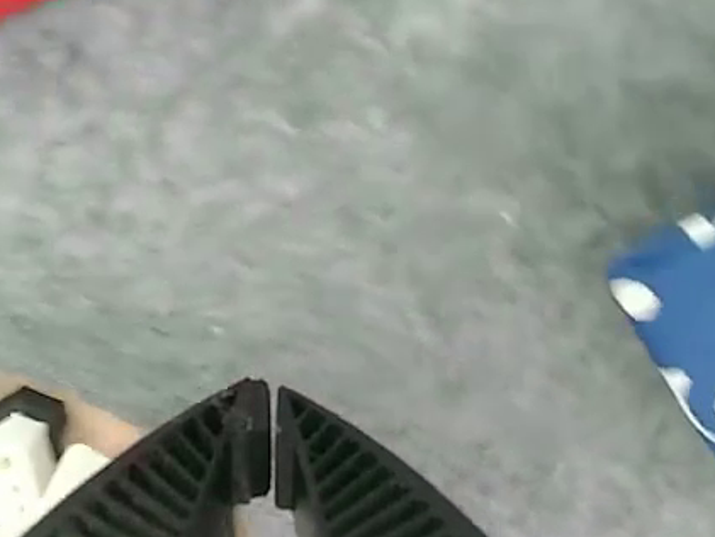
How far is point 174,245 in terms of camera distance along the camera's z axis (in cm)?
20.8

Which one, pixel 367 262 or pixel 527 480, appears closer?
pixel 367 262

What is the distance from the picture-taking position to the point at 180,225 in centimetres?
20.5

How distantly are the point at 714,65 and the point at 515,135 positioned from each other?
0.049 meters

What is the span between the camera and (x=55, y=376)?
22.5cm

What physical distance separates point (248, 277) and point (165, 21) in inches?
2.76

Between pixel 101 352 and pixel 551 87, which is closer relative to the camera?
pixel 551 87

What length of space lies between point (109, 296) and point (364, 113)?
3.47 inches

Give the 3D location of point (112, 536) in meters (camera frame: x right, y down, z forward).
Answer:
(-0.030, 0.032, 0.091)

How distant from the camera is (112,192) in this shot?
0.201 metres

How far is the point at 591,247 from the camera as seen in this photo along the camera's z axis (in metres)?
0.210

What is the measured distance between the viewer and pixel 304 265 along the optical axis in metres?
0.211

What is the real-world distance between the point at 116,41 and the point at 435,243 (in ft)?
0.316

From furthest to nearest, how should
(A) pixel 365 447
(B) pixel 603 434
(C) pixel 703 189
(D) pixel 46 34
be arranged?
1. (B) pixel 603 434
2. (C) pixel 703 189
3. (D) pixel 46 34
4. (A) pixel 365 447

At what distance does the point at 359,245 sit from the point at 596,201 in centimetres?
6.3

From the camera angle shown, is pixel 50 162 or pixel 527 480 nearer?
pixel 50 162

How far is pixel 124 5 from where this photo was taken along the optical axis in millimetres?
182

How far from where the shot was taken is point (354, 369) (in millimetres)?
225

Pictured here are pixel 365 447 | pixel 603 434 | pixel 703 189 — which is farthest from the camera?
pixel 603 434

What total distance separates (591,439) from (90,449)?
0.155 meters

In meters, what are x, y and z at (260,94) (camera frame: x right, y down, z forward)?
(-0.024, -0.043, 0.191)

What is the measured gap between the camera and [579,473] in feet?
0.797

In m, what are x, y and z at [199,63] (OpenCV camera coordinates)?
(-0.039, -0.050, 0.187)
